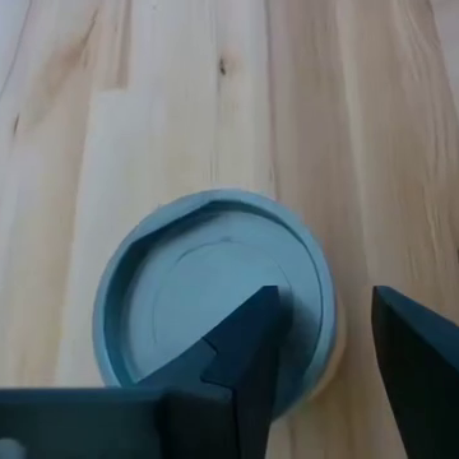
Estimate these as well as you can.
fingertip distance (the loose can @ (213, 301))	0.03 m
